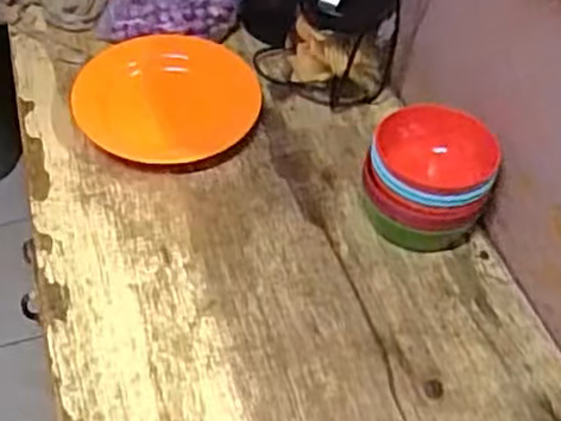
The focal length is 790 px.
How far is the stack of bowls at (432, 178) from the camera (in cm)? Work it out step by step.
Edge pixels: (427, 103), (427, 252)
Actual size ≈ 14.5 cm
Apparent size = 252 - 103 = 149 px
Depth = focal length * actual size / apparent size = 790 * 14.5 / 149 = 76.9 cm
